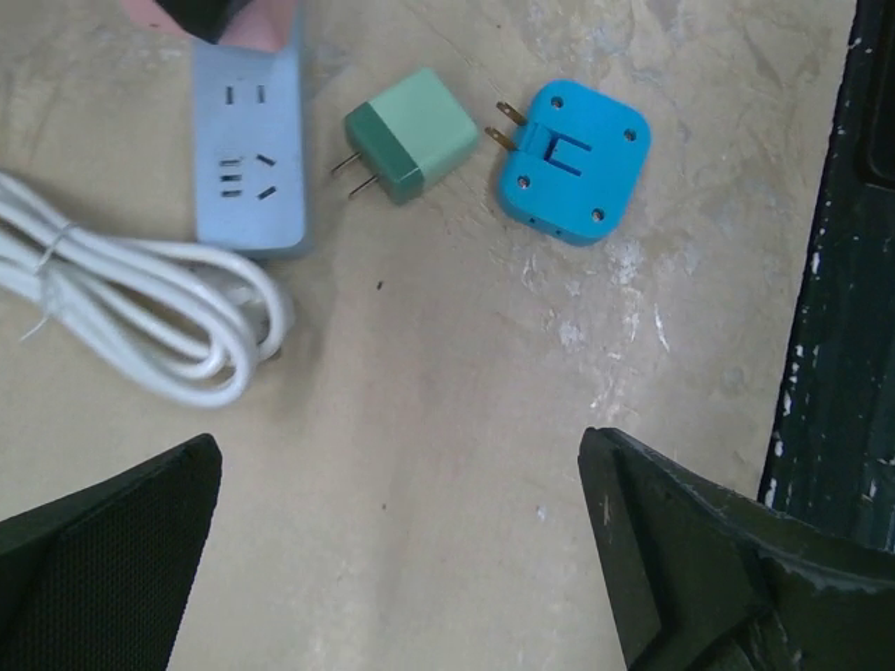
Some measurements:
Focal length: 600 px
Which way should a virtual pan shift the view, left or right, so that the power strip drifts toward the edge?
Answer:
right
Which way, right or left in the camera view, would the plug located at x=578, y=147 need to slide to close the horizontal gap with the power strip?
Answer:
left
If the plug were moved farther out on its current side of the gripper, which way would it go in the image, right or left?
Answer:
right
